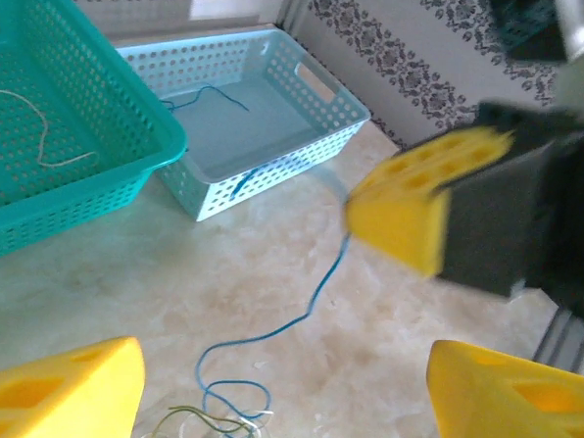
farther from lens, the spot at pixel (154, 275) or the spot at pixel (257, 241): the spot at pixel (257, 241)
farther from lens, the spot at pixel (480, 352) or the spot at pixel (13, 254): the spot at pixel (13, 254)
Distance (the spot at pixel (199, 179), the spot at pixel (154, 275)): 10.6 centimeters
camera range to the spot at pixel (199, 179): 35.8 centimeters
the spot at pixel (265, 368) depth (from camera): 36.5 centimeters
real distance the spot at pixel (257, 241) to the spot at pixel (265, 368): 14.3 centimeters
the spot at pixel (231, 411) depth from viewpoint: 33.3 centimeters
